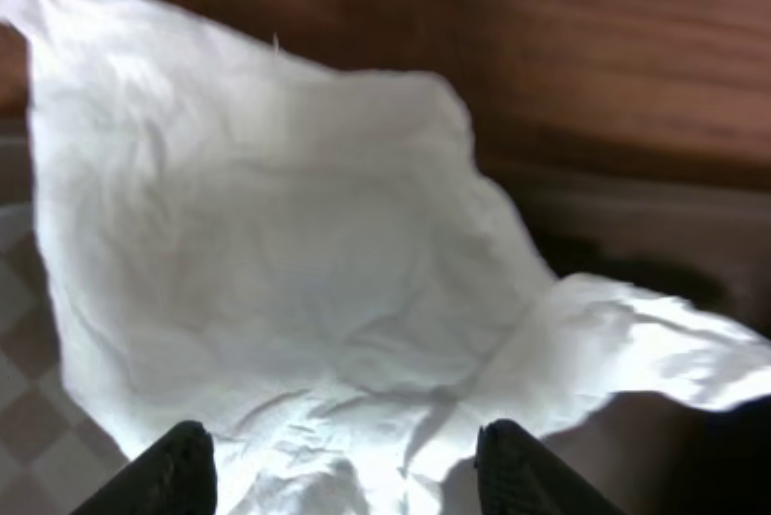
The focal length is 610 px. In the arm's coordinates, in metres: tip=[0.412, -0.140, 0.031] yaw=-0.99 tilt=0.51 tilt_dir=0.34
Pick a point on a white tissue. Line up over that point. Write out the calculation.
White tissue: pixel (309, 296)
Where the gripper would land: (322, 417)
Gap right in the image: about -0.003 m
Gap up in the image: about 0.023 m
Image right, in the arm's axes = (cos(yaw), sin(yaw)) = (cos(-0.99), sin(-0.99)) = (0.549, -0.836)
Image up, in the arm's axes = (-sin(yaw), cos(yaw)) = (0.836, 0.549)
Move = gap right * image right + gap up * image up = -0.003 * (0.549, -0.836) + 0.023 * (0.836, 0.549) = (0.018, 0.015) m
Target = tip + move = (0.412, -0.140) + (0.018, 0.015) = (0.430, -0.125) m
Distance to move = sqrt(0.018^2 + 0.015^2) = 0.023 m
Already lined up (within 0.02 m)? 0.023 >= 0.02, so no
